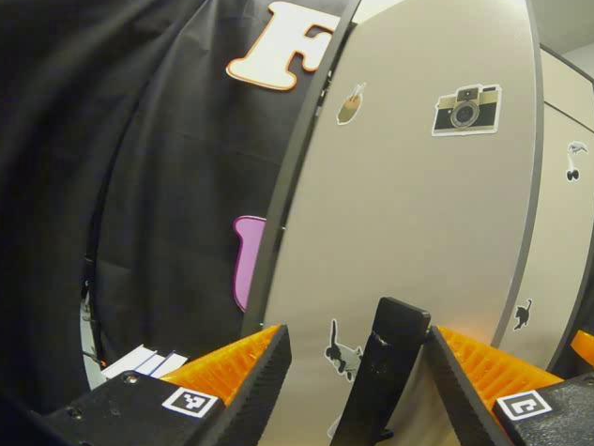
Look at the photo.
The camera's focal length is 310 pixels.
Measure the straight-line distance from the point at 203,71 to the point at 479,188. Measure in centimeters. 67.5 centimeters
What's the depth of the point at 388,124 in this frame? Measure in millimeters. 200 millimeters
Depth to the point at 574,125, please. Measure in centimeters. 29.8 centimeters
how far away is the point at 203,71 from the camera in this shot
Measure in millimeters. 592 millimeters
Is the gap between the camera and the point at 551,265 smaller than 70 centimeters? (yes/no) yes
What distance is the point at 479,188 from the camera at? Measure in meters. 0.127 meters
